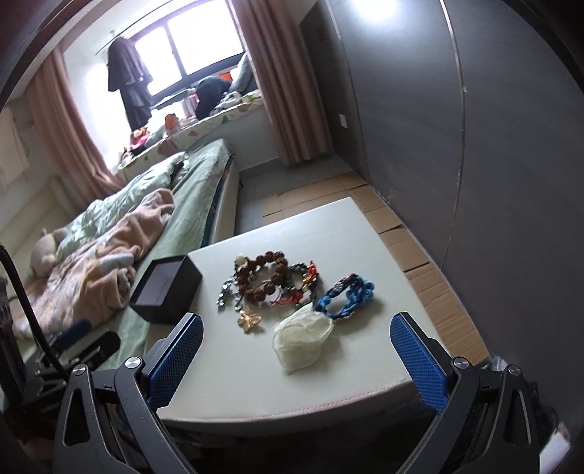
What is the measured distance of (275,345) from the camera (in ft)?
0.800

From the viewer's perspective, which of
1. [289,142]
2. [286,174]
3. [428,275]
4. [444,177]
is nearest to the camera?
[444,177]

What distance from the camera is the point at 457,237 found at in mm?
574

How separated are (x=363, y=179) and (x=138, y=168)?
6.115 ft

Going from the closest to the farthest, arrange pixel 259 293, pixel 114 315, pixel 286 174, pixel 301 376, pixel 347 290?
pixel 301 376 → pixel 347 290 → pixel 259 293 → pixel 114 315 → pixel 286 174

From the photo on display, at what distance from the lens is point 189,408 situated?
0.216 metres

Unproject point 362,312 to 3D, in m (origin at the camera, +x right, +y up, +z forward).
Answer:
(0.083, -0.076, 0.263)

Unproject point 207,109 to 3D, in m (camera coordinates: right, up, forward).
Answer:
(-0.773, 1.238, 1.579)

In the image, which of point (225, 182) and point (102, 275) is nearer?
point (102, 275)

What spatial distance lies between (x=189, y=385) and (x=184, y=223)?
1.700 feet

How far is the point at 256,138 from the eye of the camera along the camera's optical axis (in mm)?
1646

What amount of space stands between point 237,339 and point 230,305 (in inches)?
2.56

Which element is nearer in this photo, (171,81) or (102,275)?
(102,275)

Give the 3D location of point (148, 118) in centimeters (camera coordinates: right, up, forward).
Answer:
(-152.3, 137.3, 165.7)

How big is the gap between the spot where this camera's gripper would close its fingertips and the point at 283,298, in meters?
0.192

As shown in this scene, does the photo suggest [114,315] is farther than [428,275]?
No

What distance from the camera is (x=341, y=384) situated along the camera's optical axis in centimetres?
20.4

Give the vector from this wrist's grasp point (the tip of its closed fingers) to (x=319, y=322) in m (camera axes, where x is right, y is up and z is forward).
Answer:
(0.027, -0.046, 0.122)

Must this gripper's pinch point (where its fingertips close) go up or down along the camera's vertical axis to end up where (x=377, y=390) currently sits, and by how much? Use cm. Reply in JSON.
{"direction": "down", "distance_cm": 10.6}

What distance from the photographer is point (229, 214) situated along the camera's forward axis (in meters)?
1.127

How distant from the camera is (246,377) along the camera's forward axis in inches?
9.47

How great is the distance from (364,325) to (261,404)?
5.98 inches

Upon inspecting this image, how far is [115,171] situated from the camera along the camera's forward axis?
1573mm

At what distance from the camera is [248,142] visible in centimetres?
165.6

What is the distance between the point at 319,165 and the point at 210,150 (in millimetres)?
833

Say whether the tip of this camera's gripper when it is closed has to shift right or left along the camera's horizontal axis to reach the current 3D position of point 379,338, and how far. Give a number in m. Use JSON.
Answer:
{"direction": "right", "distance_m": 0.094}

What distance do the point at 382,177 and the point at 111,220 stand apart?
136.9cm
